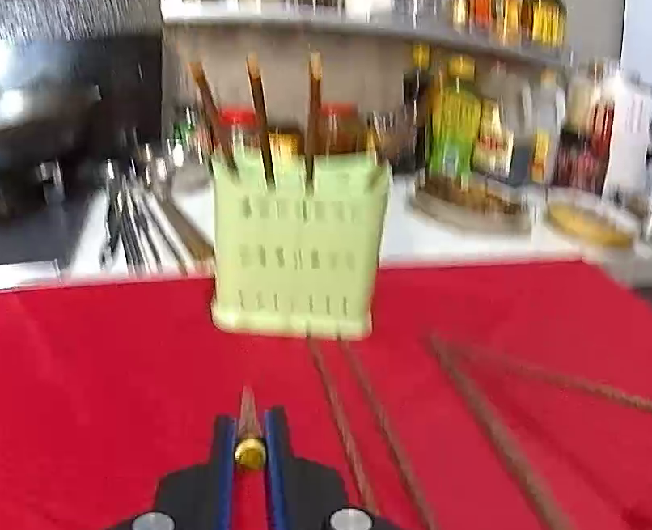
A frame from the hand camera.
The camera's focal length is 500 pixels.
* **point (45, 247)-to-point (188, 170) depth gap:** 23.6 cm
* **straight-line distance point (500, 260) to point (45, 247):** 55.8 cm
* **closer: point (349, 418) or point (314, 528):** point (314, 528)
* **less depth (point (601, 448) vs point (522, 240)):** point (601, 448)
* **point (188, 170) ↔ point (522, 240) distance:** 51.9 cm
